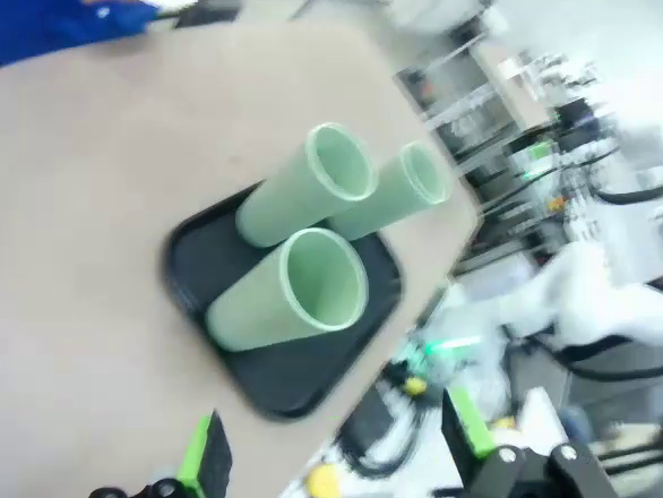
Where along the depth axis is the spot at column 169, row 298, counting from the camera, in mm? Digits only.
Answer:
395
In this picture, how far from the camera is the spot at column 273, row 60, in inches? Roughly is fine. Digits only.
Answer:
24
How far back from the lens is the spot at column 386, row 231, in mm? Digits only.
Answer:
672
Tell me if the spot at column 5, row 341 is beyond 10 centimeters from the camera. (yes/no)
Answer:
yes
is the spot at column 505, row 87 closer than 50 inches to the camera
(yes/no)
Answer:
no
